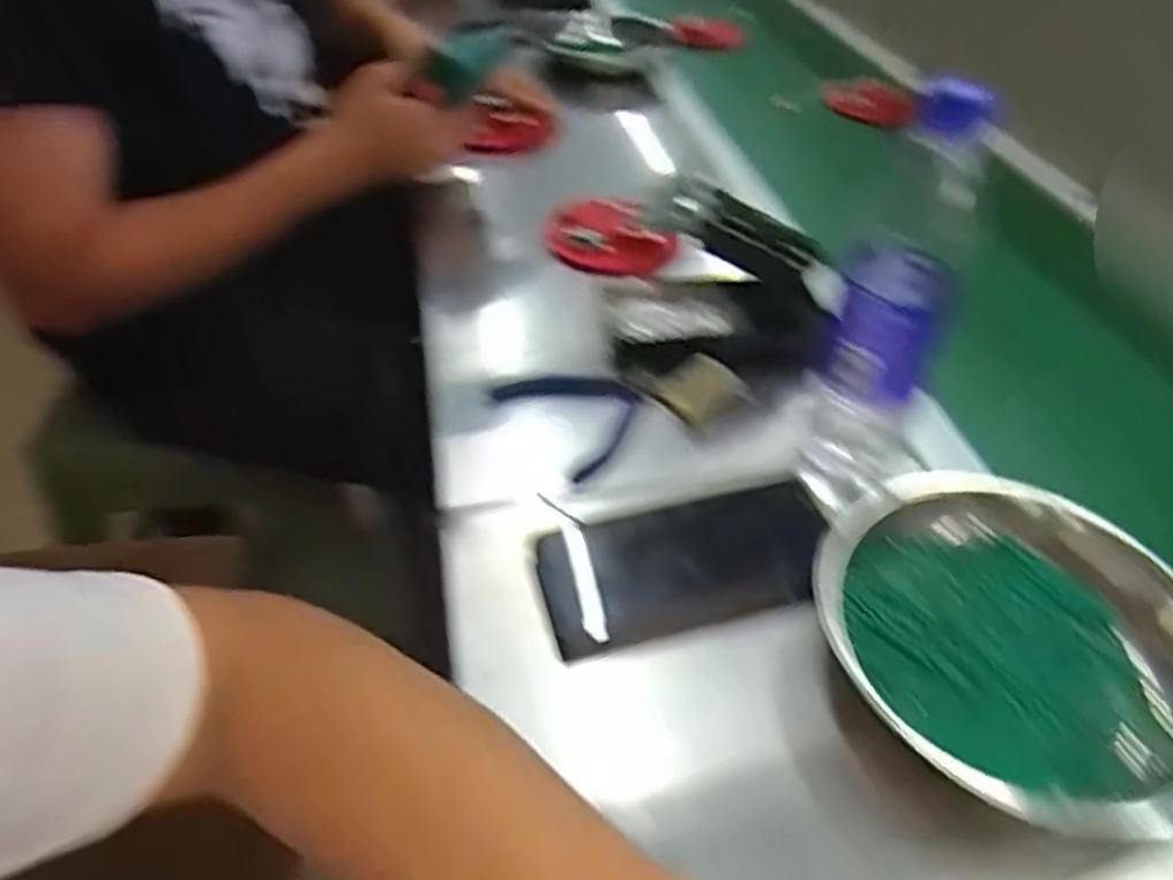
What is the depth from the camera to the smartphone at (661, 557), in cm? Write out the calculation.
Opposite edges: (541, 596), (823, 523)
Real size parallel to the image plane ≈ 15.5 cm
Size in pixels = √((823 − 541)² + (596 − 523)²) = 291 px
Focal length ≈ 810 px
Distance = focal length × real size ÷ size in pixels = 810 × 15.5 ÷ 291 = 43.1 cm
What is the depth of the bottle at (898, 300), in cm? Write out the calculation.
Opposite edges: (949, 76), (839, 517)
Real size parallel to the image plane ≈ 25.4 cm
Size in pixels = √((949 − 839)² + (517 − 76)²) = 455 px
Distance = focal length × real size ÷ size in pixels = 810 × 25.4 ÷ 455 = 45.2 cm
